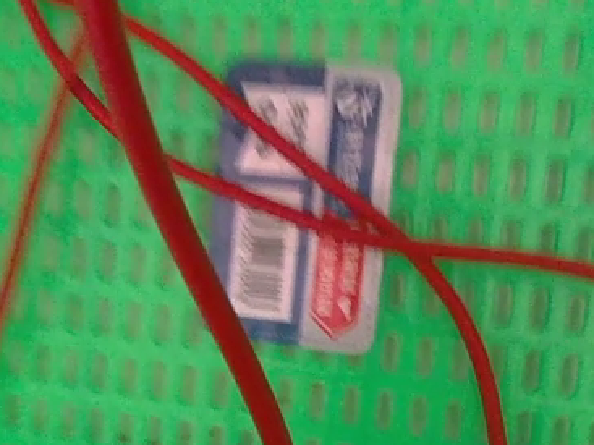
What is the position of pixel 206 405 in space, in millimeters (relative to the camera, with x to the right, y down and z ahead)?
(-19, 38, 128)

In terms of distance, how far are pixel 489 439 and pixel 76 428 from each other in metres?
0.085

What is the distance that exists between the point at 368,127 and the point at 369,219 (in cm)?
1.8

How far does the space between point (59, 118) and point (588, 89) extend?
0.338ft

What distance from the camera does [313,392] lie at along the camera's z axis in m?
0.124

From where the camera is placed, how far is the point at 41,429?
0.134 metres

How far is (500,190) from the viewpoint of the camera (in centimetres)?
12.0

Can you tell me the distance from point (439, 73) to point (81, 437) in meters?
0.105

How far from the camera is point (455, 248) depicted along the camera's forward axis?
119 millimetres

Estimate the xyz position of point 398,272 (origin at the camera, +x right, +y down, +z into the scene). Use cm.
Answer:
(1.9, 1.0, 12.2)

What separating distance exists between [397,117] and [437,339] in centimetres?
4.3

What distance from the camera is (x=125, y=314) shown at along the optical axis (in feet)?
0.430

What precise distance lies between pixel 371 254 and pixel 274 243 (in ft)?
0.062

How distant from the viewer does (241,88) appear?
4.98 inches

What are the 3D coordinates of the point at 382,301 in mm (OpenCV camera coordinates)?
(17, 15, 122)

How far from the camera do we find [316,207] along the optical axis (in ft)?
0.405

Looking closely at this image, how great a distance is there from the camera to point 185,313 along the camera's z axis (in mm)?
129

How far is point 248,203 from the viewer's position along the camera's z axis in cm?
12.5
